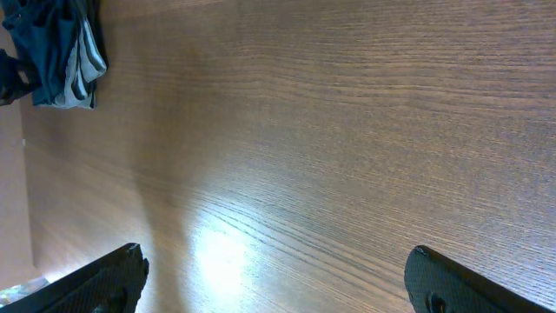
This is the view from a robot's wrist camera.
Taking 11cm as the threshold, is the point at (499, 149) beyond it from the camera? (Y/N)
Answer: Y
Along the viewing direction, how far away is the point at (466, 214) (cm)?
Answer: 21.3cm
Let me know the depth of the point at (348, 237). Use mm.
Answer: 269mm
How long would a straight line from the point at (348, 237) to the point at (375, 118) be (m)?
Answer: 0.114m
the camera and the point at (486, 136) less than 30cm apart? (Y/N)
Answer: Y
